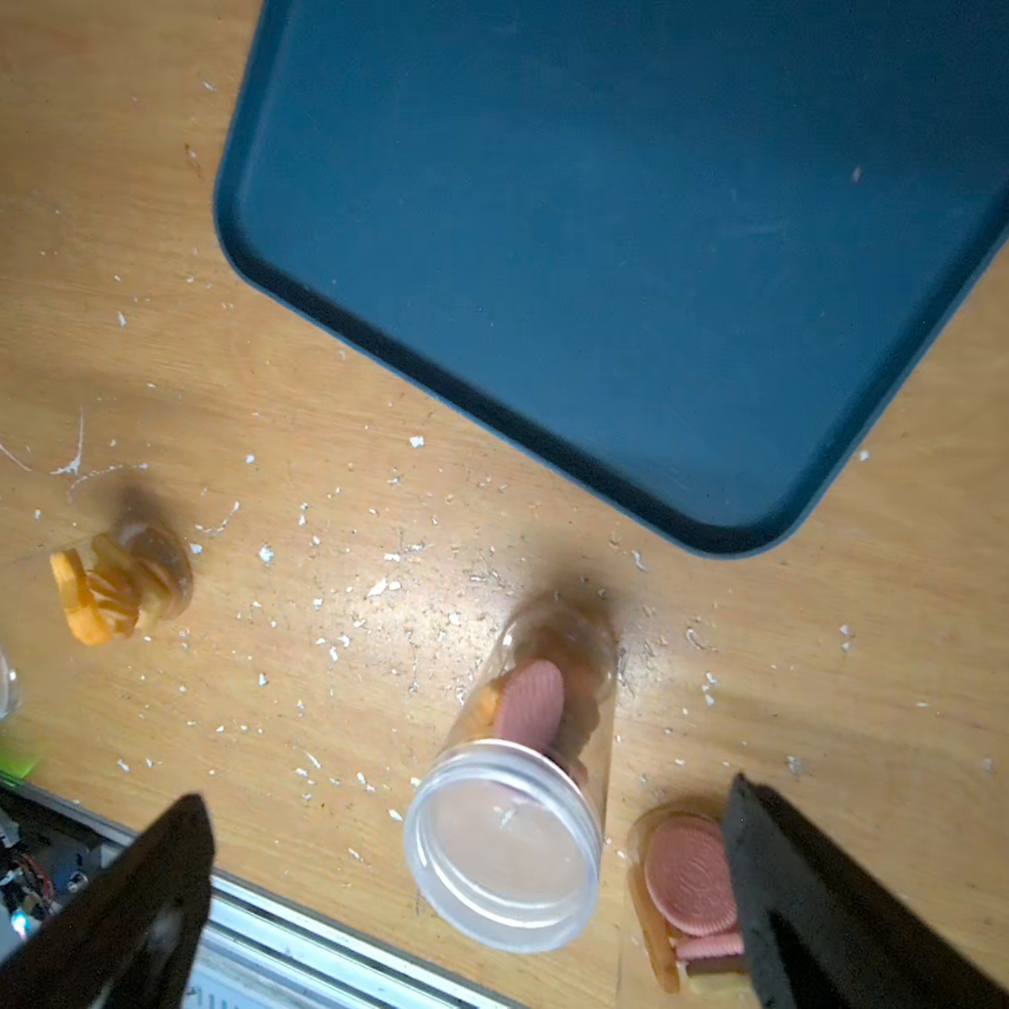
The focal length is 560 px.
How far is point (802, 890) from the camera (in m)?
0.075
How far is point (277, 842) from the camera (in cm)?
38.1
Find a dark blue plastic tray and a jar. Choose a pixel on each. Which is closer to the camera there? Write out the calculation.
Dark blue plastic tray: at (657, 222), depth ≈ 23.5 cm
Jar: at (506, 814), depth ≈ 18.1 cm
Depths: 18.1 < 23.5
Closer to the camera: jar
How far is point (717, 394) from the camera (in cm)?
24.2
